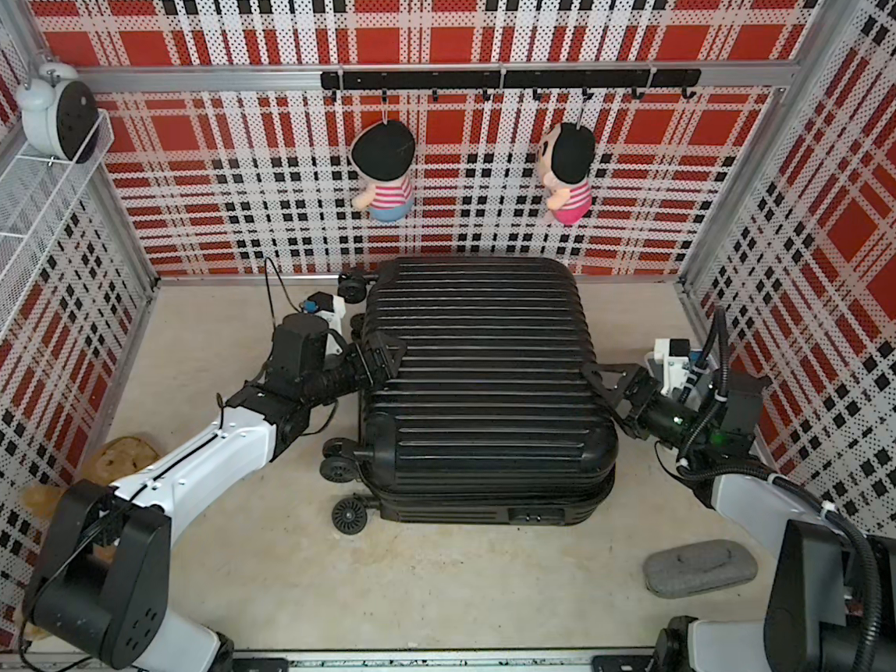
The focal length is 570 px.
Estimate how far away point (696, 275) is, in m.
1.234
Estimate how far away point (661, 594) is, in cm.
81.0
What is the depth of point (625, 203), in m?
1.151
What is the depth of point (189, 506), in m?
0.504
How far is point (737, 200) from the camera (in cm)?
108.1
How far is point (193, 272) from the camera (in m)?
1.279
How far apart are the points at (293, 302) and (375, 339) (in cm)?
12.2
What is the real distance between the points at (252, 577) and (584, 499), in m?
0.497
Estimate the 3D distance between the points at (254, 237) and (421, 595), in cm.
77.5
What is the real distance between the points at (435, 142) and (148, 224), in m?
0.599
